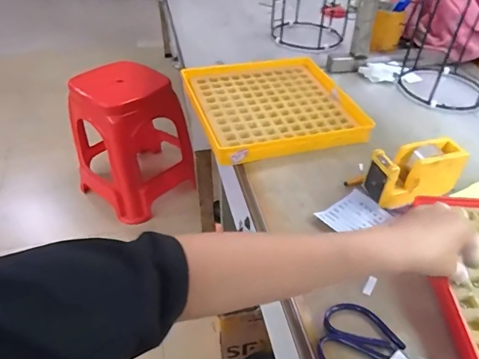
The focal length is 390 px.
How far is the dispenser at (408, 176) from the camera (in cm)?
54.5
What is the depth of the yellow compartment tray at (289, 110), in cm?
70.9
